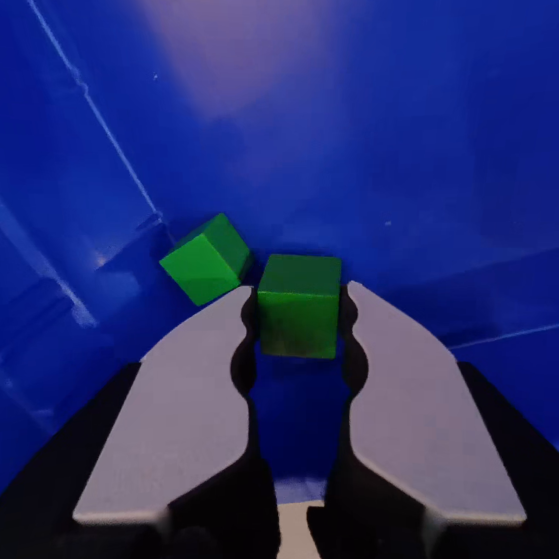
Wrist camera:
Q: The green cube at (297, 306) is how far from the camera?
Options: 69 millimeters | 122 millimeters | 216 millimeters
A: 122 millimeters
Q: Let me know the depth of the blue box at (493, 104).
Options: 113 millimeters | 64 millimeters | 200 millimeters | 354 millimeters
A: 113 millimeters
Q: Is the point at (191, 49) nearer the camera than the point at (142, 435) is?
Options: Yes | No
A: No
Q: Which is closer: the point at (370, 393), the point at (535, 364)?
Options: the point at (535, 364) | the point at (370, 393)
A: the point at (370, 393)
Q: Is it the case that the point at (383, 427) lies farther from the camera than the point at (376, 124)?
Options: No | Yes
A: No
